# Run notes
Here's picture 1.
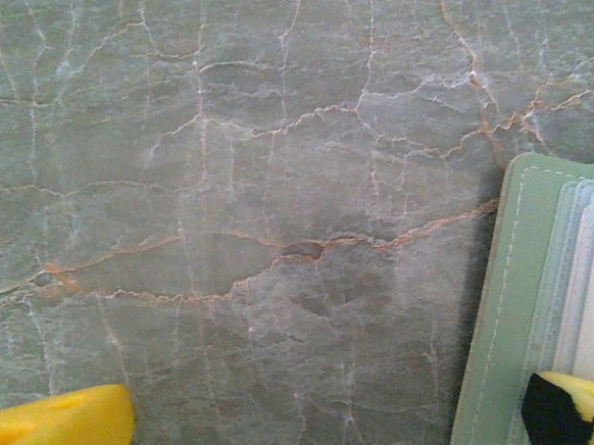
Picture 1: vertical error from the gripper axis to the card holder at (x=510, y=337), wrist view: up 13 millimeters
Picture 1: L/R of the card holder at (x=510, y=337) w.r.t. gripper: right
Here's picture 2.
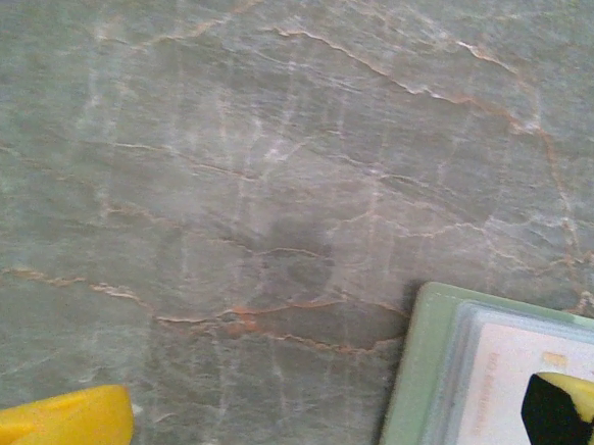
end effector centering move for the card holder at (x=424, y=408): right 34 millimeters / down 40 millimeters
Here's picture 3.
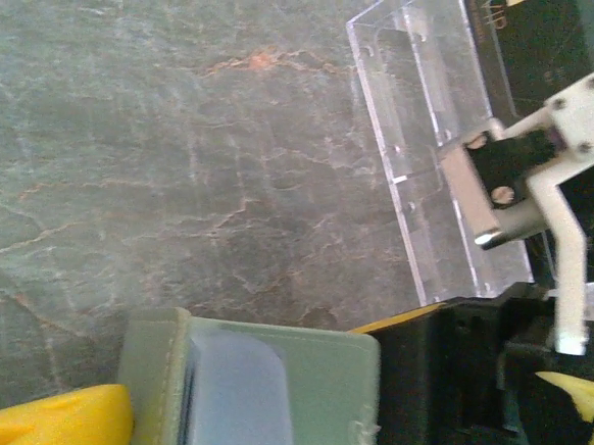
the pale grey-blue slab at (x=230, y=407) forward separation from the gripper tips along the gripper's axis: 11 millimeters
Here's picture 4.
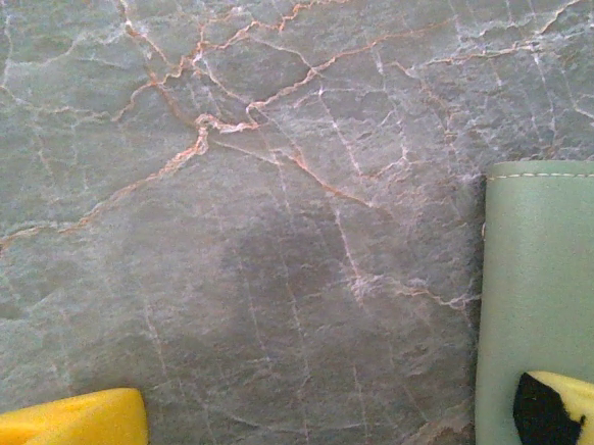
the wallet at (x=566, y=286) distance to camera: 90 millimeters
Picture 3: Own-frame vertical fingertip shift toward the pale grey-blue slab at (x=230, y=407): down
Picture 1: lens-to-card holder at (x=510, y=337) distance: 92 millimeters
